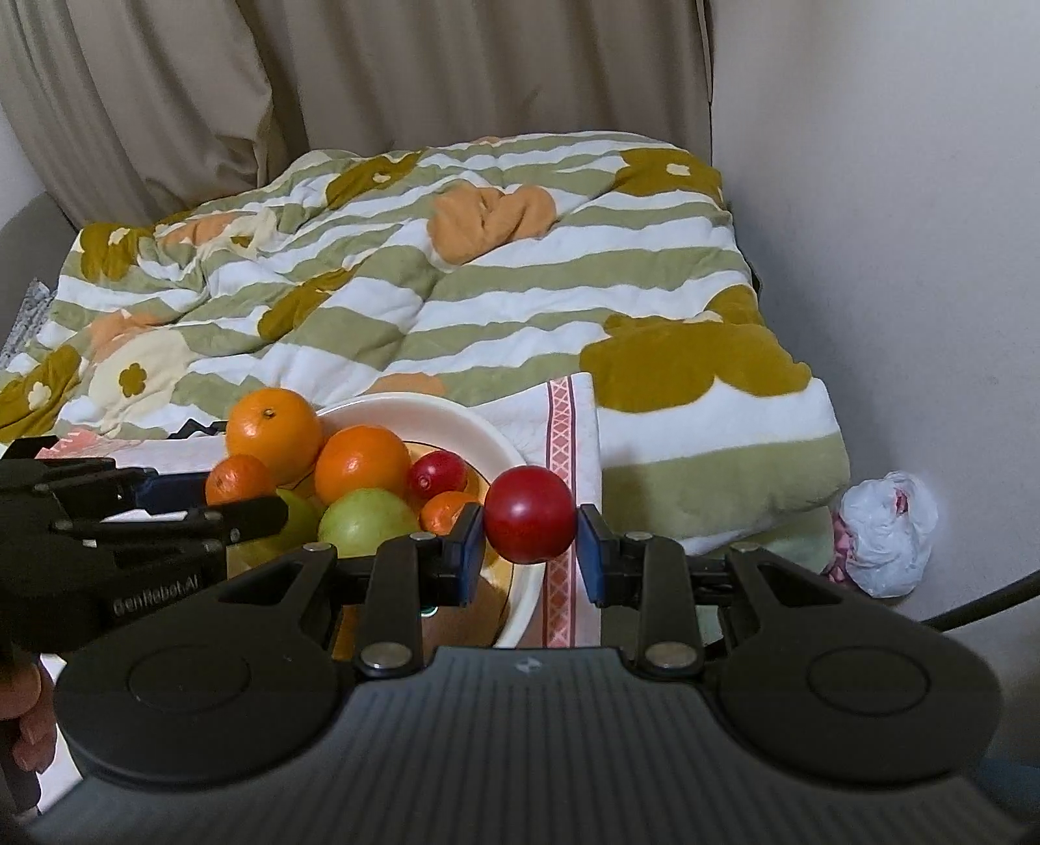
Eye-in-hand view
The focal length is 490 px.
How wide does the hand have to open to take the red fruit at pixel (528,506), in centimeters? about 2.6 cm
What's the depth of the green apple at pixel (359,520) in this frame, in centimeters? about 20.8 cm
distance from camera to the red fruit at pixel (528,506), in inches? about 5.2 in
